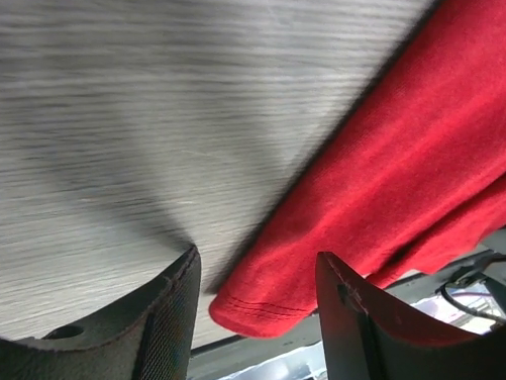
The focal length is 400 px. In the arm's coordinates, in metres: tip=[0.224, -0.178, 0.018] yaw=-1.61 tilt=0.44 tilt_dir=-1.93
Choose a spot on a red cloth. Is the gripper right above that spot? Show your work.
Red cloth: pixel (473, 129)
Spot straight below the gripper: (252, 239)
Gap right in the picture ≈ 0.082 m
Gap up in the picture ≈ 0.032 m
Picture right, in the arm's axes = (cos(yaw), sin(yaw)) = (cos(-1.61), sin(-1.61)) = (-0.039, -0.999)
Picture up, in the arm's axes = (-sin(yaw), cos(yaw)) = (0.999, -0.039)
Move = gap right × picture right + gap up × picture up = 0.082 × (-0.039, -0.999) + 0.032 × (0.999, -0.039) = (0.029, -0.083) m
Goal = tip + move = (0.224, -0.178) + (0.029, -0.083) = (0.253, -0.261) m
Length of the move = √(0.029² + (-0.083)²) = 0.088 m
Lined up (within 0.02 m)? 0.088 ≥ 0.02, so no
